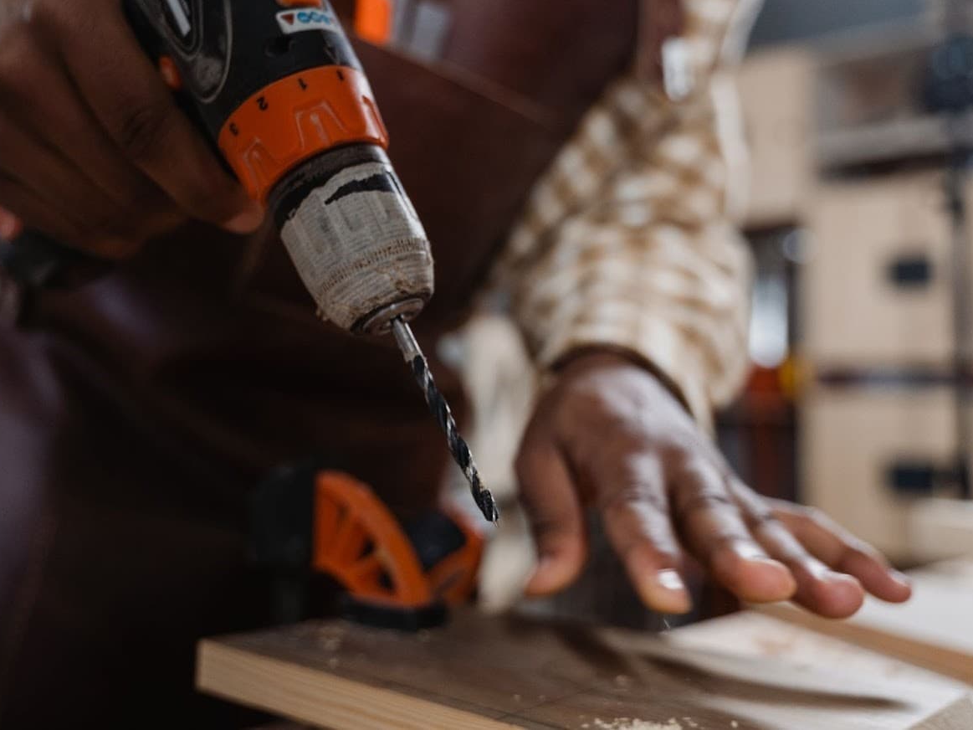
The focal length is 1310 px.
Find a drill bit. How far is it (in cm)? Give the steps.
Position in the image: (443, 417)
Edge pixels: (396, 321), (494, 521)
Size in the image = √((494 - 396)² + (521 - 321)²) = 223 px
Physical size ≈ 8.1 cm
Depth = focal length · physical size / size in the image = 1310 · 8.1 / 223 = 47.6 cm
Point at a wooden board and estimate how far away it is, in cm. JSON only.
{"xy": [550, 682], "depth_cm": 55.3}
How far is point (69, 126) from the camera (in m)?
0.534
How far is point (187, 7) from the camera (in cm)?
51.5
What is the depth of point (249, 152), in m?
0.498
